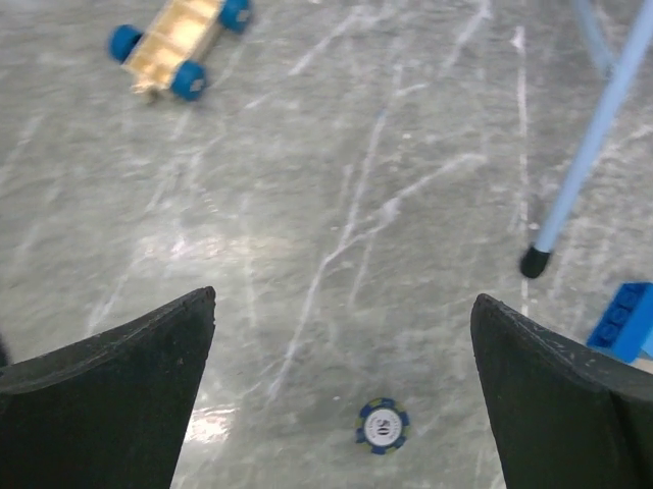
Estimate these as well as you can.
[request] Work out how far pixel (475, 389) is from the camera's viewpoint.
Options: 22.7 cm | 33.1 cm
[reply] 33.1 cm
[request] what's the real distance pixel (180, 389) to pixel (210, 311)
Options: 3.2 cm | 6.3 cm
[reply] 3.2 cm
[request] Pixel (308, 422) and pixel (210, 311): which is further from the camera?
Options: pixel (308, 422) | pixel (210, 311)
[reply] pixel (308, 422)
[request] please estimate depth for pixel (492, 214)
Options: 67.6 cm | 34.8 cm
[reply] 34.8 cm
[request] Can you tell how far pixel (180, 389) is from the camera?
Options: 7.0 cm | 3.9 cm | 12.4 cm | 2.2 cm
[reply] 12.4 cm
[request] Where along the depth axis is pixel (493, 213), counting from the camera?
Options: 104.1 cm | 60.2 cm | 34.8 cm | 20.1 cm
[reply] 34.8 cm
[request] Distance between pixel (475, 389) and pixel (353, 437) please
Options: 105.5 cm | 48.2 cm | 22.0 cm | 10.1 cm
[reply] 10.1 cm
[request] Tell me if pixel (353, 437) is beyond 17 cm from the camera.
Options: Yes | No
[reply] Yes
